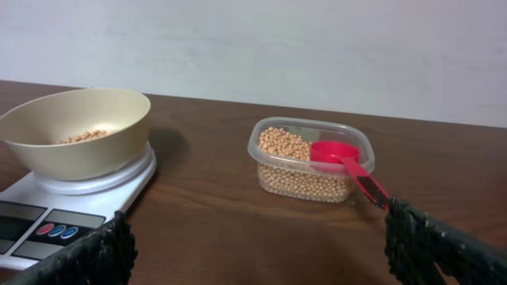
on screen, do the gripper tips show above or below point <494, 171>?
Below
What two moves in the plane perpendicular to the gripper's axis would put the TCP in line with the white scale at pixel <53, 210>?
223 mm left and 118 mm down
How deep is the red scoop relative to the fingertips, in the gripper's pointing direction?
Around 250 mm
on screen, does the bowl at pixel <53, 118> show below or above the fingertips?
Above
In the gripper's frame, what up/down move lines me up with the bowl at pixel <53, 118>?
49 mm down
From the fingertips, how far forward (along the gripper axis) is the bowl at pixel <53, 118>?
Around 268 mm
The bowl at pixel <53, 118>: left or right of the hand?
Left
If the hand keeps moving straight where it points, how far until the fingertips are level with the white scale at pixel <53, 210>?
Around 154 mm
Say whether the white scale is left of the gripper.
Yes
